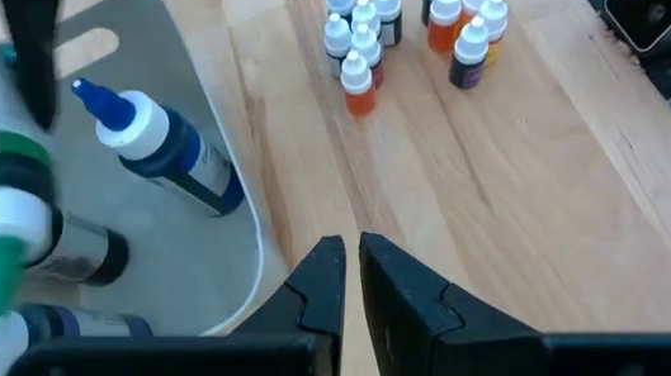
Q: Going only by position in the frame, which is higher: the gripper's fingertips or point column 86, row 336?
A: the gripper's fingertips
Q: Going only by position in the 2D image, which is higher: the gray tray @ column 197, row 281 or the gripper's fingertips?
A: the gripper's fingertips
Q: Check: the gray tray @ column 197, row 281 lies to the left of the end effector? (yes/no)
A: yes
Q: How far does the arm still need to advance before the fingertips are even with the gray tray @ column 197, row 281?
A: 4.1 in
